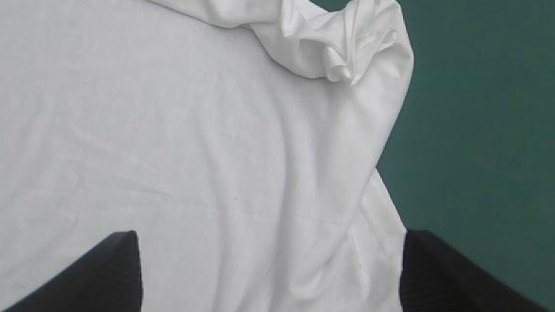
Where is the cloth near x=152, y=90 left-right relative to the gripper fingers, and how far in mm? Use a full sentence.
The side-to-side move that centers the gripper on the cloth near x=152, y=90 is 105 mm left.
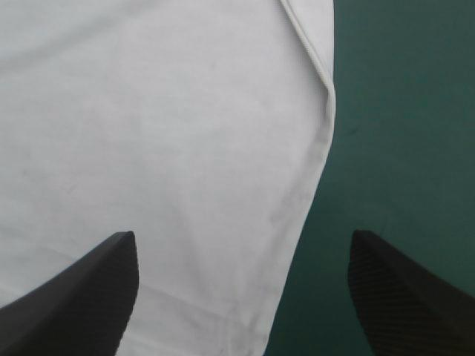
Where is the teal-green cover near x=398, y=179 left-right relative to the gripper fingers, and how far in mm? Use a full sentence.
The side-to-side move that centers the gripper on the teal-green cover is 102 mm right.
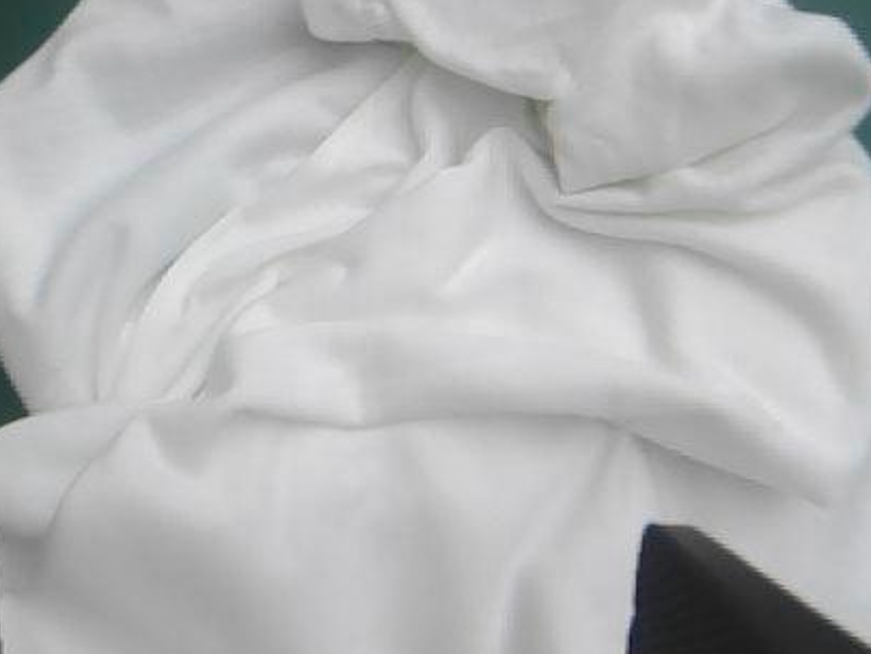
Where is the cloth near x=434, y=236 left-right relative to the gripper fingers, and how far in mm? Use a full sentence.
The side-to-side move that centers the gripper on the cloth near x=434, y=236 is 32 mm right.
